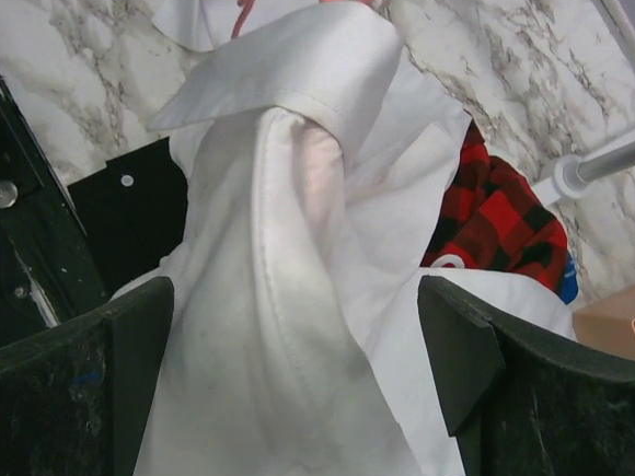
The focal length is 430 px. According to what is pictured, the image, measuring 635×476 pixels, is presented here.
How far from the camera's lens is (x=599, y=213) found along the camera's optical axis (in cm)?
54.2

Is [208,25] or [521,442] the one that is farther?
[208,25]

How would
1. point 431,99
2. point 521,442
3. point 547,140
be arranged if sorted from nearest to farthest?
point 521,442 < point 431,99 < point 547,140

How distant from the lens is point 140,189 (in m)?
0.45

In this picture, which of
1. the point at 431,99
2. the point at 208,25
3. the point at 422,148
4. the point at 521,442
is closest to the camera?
the point at 521,442

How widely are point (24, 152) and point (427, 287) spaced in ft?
1.52

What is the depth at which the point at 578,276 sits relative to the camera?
0.53 meters

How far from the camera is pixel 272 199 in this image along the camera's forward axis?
12.6cm

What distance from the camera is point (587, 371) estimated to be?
67 millimetres

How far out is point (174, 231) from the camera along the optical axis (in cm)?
44.9

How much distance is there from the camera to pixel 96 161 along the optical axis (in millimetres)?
450

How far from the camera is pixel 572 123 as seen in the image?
0.55m

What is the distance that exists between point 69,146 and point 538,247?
18.51 inches

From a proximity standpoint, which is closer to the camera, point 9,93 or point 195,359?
point 195,359

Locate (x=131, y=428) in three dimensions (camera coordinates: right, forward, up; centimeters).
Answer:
(-4.9, 11.4, -5.0)

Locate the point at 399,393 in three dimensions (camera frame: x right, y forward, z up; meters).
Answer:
(0.058, 0.309, -0.111)

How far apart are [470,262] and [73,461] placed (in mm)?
326

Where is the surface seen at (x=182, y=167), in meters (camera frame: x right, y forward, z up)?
(-0.140, 0.442, 0.072)

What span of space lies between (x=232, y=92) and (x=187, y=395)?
10.9 centimetres

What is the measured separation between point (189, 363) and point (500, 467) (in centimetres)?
8.8

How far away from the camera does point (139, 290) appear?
124 mm

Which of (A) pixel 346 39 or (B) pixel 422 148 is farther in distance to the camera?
(B) pixel 422 148

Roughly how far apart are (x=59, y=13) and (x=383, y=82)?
469 mm
